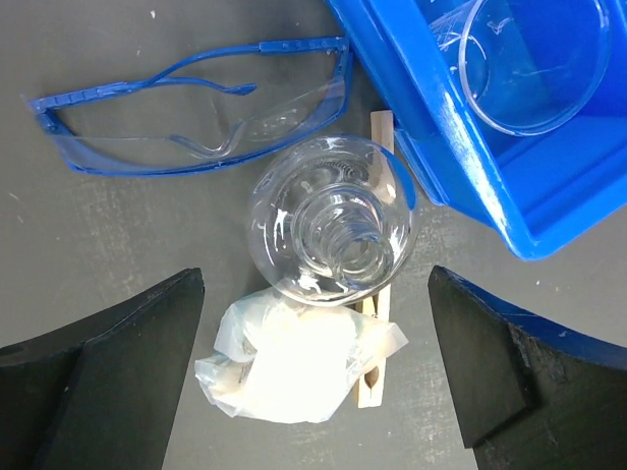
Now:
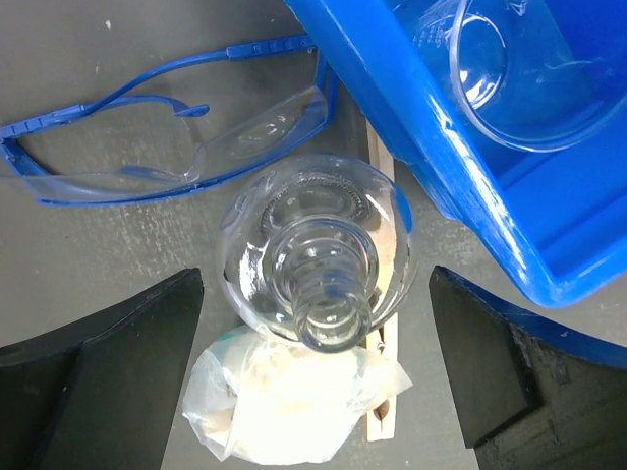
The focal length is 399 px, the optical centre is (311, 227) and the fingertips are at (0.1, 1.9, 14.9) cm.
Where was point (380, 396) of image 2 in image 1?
[376, 356]
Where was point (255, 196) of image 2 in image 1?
[282, 171]
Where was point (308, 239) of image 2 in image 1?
[331, 204]
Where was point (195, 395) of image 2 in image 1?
[223, 344]
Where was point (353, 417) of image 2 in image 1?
[351, 378]
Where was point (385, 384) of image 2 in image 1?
[381, 343]
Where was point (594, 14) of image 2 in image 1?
[555, 35]
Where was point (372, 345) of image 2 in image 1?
[367, 312]
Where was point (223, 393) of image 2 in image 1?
[240, 349]
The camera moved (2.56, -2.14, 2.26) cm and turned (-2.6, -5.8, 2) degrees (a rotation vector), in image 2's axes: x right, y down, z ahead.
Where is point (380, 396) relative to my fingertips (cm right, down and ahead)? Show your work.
In image 1: (376, 356)
Lens distortion: small
Corrected for the turn = (376, 356) rotated by (2.6, 5.8, -2) degrees = (421, 336)
Shift in y = 336 − 396 = -60 px
Pixels from centre = 336 − 227 = 109 px
Depth = (focal length × move down − pixels from centre × move ahead) / shift = (399 × (-2.14) − 109 × 2.26) / (-60) = (-853.86 − 246.34) / (-60) = -1100.2 / (-60) = 18.3 cm
Right of the camera = (x − centre x) × depth / focal length = (380 − 311) × 18.3 / 399 = 3.2 cm
Down from the camera = (y − centre y) × depth / focal length = (396 − 227) × 18.3 / 399 = 7.8 cm
From the fingertips = (right, down, depth) − fingertips = (3.2, 7.8, 18.3) − (0.1, 1.9, 14.9) = (3.1, 5.9, 3.4) cm
Between the fingers? no
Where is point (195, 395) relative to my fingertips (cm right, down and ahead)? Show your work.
In image 1: (223, 344)
Lens distortion: small
Corrected for the turn = (223, 344) rotated by (2.6, 5.8, -2) degrees = (269, 325)
Shift in x = 269 − 195 = 74 px
Pixels from centre = 269 − 311 = -42 px
Depth = (focal length × move right − pixels from centre × move ahead) / shift = (399 × 2.56 − (-42) × 2.26) / 74 = (1021.44 − (-94.92)) / 74 = 1116.36 / 74 = 15.1 cm
Right of the camera = (x − centre x) × depth / focal length = (195 − 311) × 15.1 / 399 = -4.4 cm
Down from the camera = (y − centre y) × depth / focal length = (395 − 227) × 15.1 / 399 = 6.4 cm
From the fingertips = (right, down, depth) − fingertips = (-4.4, 6.4, 15.1) − (0.1, 1.9, 14.9) = (-4.5, 4.5, 0.2) cm
Between the fingers? no
